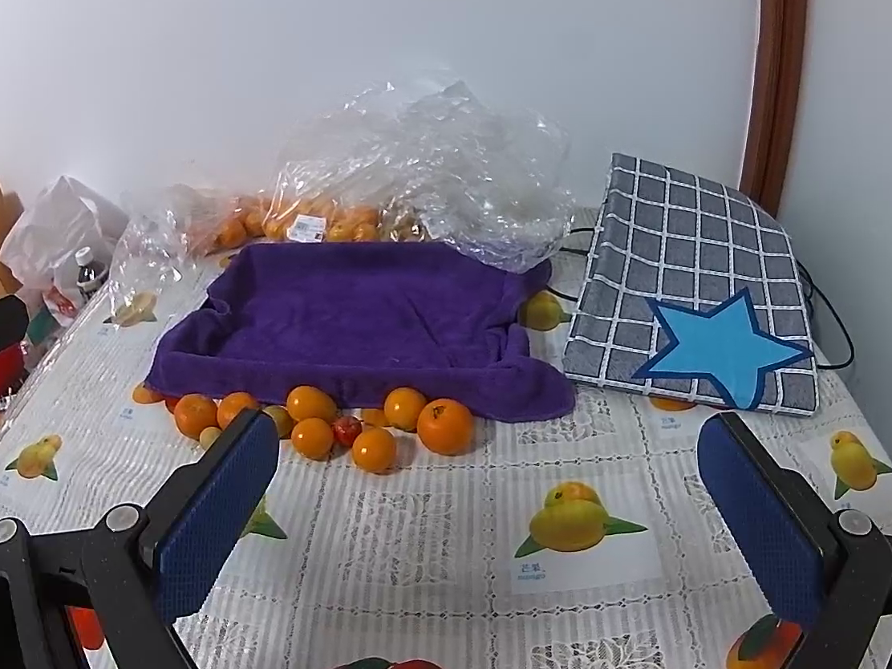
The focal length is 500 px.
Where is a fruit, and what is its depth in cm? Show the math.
Position in the image: (445, 426)
Opposite edges: (417, 426), (472, 426)
Span in pixels = 472 - 417 = 55 px
Actual span ≈ 4.1 cm
Distance = focal length · actual span / span in pixels = 500 · 4.1 / 55 = 37.3 cm
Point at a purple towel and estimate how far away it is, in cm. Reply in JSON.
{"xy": [360, 321], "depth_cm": 49.2}
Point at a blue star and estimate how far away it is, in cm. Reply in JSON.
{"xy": [721, 346], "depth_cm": 41.4}
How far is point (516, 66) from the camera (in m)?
0.63
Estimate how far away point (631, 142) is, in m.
0.69
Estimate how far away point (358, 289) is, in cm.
53.8
